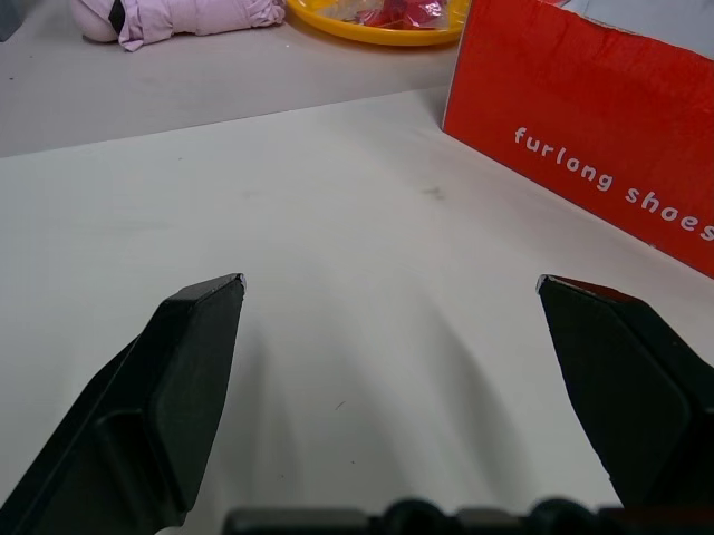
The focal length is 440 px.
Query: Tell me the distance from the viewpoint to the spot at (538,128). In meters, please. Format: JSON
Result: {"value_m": 0.227}
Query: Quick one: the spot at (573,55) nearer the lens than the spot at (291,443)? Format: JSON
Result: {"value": false}
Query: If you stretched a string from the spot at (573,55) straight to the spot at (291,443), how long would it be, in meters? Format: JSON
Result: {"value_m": 0.204}
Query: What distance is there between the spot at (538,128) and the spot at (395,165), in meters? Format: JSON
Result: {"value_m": 0.077}
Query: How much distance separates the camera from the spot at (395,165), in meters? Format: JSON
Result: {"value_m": 0.248}
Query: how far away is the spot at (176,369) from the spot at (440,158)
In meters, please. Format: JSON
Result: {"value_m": 0.220}
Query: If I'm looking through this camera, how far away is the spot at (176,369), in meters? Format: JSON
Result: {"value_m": 0.066}
